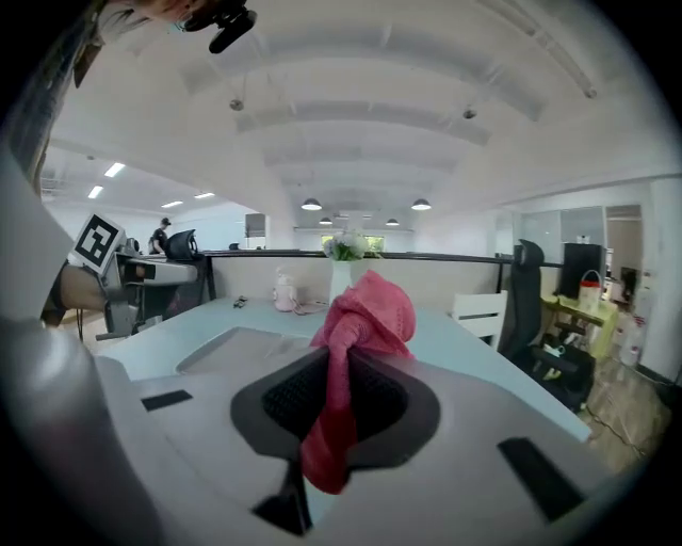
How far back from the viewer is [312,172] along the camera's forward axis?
4242 mm

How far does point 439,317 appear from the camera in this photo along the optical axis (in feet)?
2.064

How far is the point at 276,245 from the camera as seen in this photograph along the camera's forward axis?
5.357 meters

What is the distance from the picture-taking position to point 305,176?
4.404 metres

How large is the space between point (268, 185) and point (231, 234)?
192.0cm

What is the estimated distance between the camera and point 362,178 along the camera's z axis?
442.8 centimetres

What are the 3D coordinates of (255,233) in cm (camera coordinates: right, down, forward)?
(-286.5, -118.2, 485.6)

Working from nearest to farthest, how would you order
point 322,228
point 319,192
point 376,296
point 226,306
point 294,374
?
point 294,374 < point 376,296 < point 226,306 < point 319,192 < point 322,228

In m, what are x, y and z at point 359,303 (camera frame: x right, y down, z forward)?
(0.012, 0.024, 0.108)

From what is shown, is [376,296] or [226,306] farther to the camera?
[226,306]

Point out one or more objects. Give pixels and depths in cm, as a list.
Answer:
- cloth (368, 315): 10.7 cm

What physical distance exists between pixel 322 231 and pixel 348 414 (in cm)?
643.7

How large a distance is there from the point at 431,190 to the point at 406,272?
5152mm

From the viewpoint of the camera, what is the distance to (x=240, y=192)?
132.42 inches

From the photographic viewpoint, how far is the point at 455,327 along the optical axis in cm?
52.9

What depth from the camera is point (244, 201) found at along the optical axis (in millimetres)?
3627

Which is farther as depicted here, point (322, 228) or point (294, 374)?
point (322, 228)

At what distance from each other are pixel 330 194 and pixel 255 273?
517.1 cm
